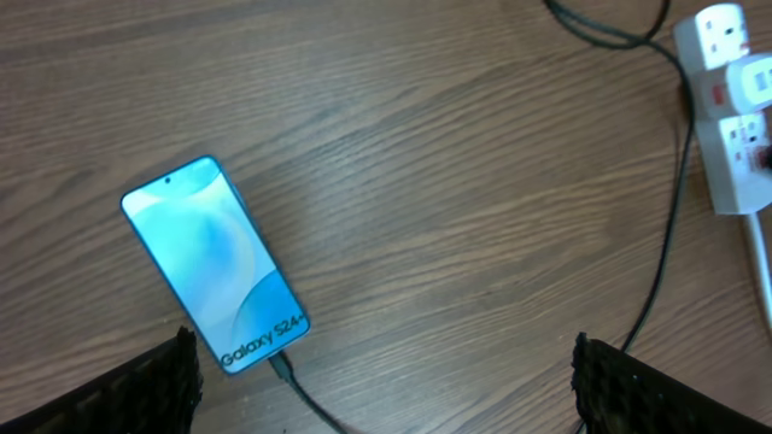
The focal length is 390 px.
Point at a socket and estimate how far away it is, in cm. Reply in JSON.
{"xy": [712, 34], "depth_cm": 37.2}
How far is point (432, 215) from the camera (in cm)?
34.1
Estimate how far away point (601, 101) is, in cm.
37.6
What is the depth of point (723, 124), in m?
0.379
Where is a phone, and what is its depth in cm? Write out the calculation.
Pixel: (186, 212)
Edge pixels: (164, 175), (273, 354)
Size in pixels = sqrt((273 - 164)^2 + (354 - 175)^2) = 210 px
Physical size: about 15.8 cm
Depth = focal length * physical size / size in pixels = 390 * 15.8 / 210 = 29.3 cm
